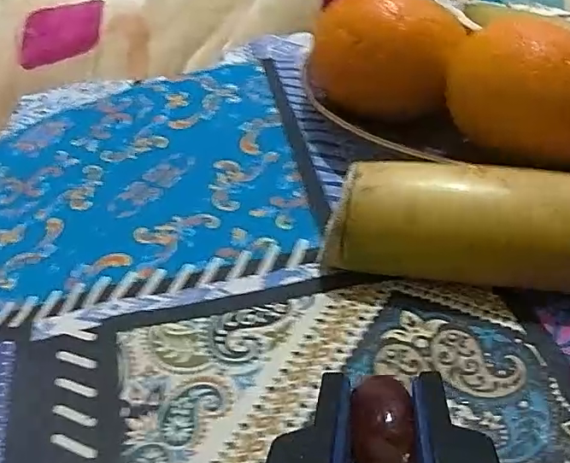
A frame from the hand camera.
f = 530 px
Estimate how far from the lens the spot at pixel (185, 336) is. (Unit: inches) about 6.1 in
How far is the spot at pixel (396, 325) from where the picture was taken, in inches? about 5.9 in
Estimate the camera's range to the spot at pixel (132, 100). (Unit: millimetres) about 271 mm
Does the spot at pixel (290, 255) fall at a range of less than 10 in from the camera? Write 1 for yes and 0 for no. 1
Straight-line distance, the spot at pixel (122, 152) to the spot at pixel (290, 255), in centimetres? about 11.1 cm
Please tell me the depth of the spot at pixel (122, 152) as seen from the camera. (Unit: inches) about 9.4 in
